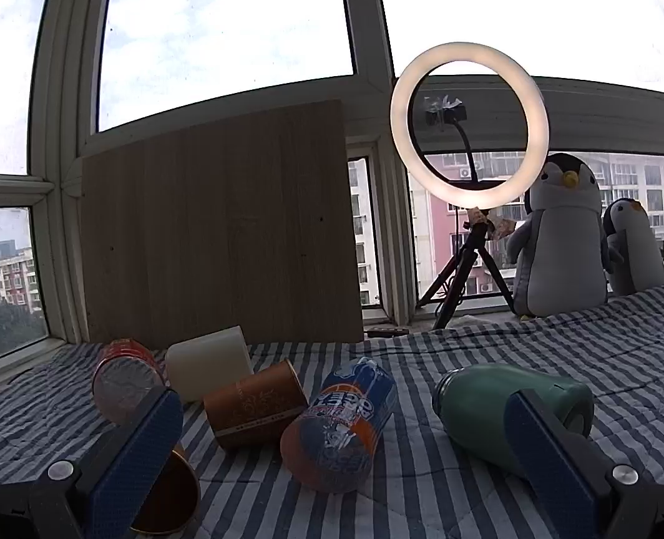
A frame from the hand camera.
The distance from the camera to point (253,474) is 268 mm.
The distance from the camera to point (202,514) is 219 mm.
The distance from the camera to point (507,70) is 417 mm.
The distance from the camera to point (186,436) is 332 mm.
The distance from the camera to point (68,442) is 302 mm.
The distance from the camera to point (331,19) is 634 mm.
